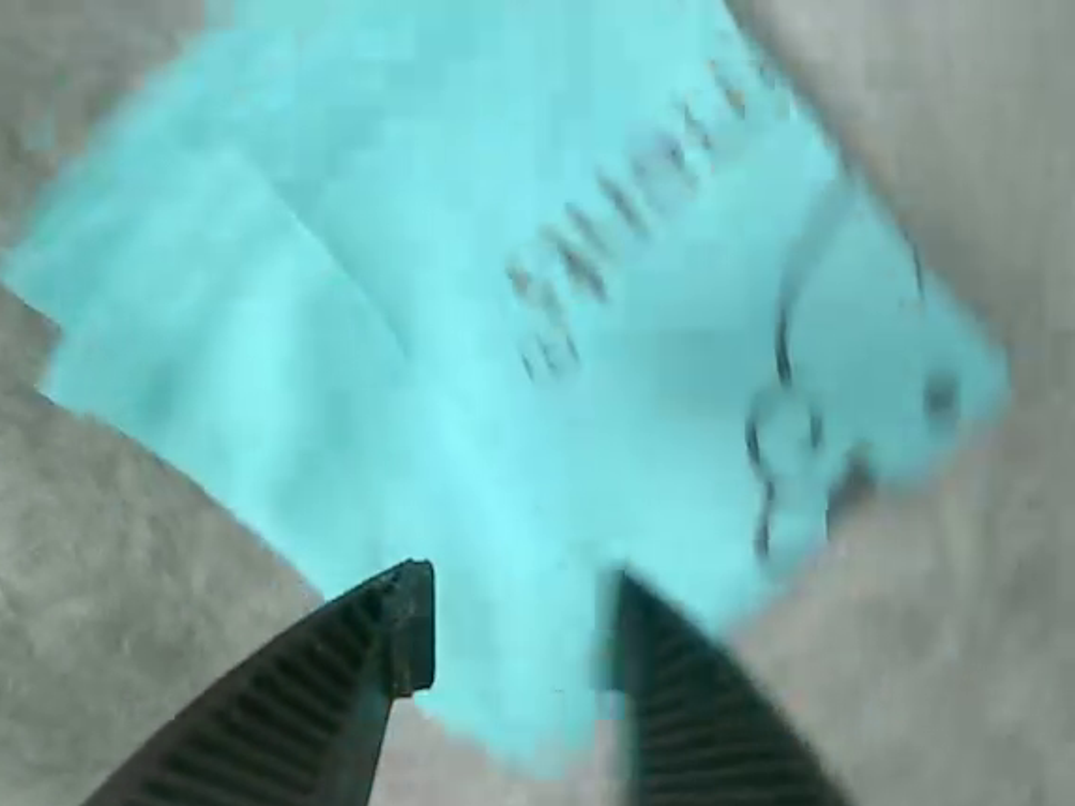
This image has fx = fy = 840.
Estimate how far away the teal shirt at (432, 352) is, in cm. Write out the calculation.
True size: about 16.1 cm
Opposite edges: (239, 516), (775, 63)
Apparent size = sqrt((775 - 239)^2 + (516 - 63)^2) = 702 px
Depth = focal length * true size / apparent size = 840 * 16.1 / 702 = 19.3 cm
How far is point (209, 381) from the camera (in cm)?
20.1
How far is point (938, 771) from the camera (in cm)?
23.3
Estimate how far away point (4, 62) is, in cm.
18.0
